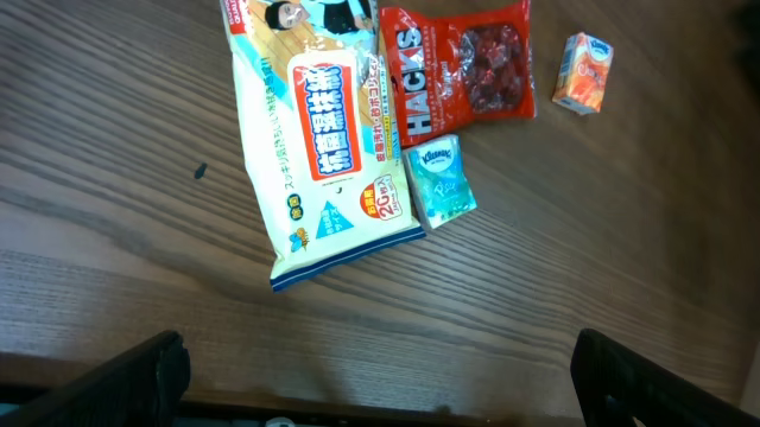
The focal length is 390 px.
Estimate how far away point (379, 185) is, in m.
0.317
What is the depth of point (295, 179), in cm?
28.3
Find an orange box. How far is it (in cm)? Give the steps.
Position in the image: (587, 59)
Endpoints: (561, 68), (606, 79)
Size in pixels = √((606 − 561)² + (79 − 68)²) = 46 px
Real size ≈ 5.2 cm
Distance = focal length × real size / size in pixels = 390 × 5.2 / 46 = 44.1 cm
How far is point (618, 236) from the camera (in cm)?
50.2
